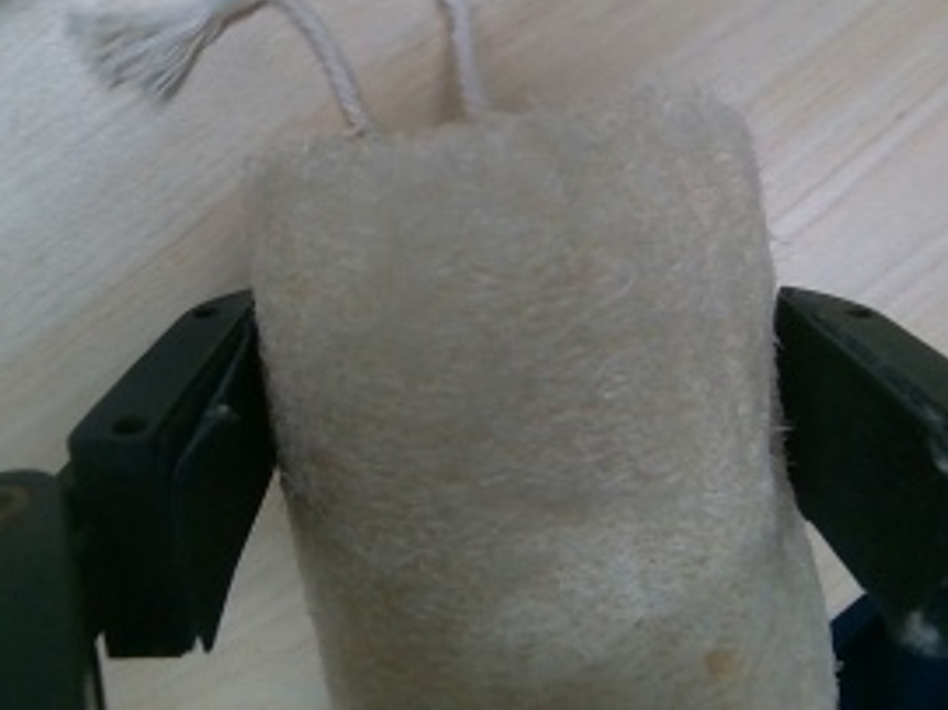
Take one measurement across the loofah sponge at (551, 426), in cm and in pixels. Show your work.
Real size ≈ 5.4 cm
Edges: (285, 468), (772, 393)
Apparent size = √((772 - 285)² + (468 - 393)²) = 493 px
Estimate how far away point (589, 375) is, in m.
0.074
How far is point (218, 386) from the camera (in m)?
0.080
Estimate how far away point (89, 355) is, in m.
0.113
